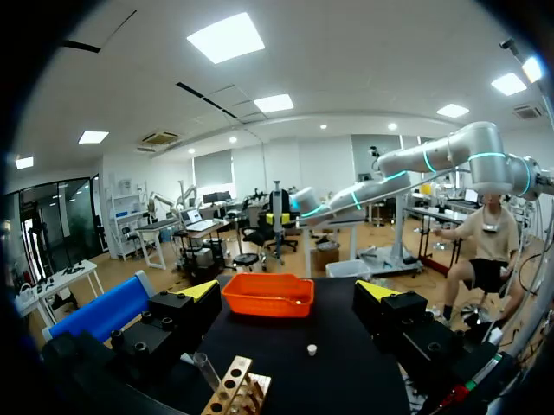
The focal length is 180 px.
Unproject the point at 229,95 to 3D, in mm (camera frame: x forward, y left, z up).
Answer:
(2236, 844, 1818)

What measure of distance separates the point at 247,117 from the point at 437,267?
4.131 metres

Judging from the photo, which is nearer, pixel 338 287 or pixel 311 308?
pixel 311 308

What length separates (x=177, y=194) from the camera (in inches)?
205.55

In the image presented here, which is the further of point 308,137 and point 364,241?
point 308,137

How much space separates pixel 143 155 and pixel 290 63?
4.629m

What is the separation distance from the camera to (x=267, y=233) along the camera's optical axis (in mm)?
2415

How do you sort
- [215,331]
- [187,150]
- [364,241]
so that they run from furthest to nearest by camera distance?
[187,150]
[364,241]
[215,331]

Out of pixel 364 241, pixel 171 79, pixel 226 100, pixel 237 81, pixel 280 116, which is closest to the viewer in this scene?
pixel 171 79

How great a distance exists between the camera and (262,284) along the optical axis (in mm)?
655

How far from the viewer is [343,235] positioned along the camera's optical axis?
3.666 meters

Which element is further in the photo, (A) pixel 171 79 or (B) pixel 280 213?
(A) pixel 171 79

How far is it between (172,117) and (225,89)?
3.930 ft

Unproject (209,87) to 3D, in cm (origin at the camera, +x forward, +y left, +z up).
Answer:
(187.7, 102.7, 174.0)

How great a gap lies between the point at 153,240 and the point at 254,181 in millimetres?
3388

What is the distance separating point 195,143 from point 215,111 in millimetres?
1639

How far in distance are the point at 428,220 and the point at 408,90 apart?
6.788ft

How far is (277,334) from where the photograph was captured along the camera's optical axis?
449 millimetres

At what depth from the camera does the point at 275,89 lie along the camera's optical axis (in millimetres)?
2273

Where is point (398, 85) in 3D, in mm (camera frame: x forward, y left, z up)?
(1849, -1705, 1989)

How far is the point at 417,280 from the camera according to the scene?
1.649 meters

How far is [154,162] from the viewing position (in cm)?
425.9

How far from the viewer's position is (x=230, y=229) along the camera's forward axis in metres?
4.930
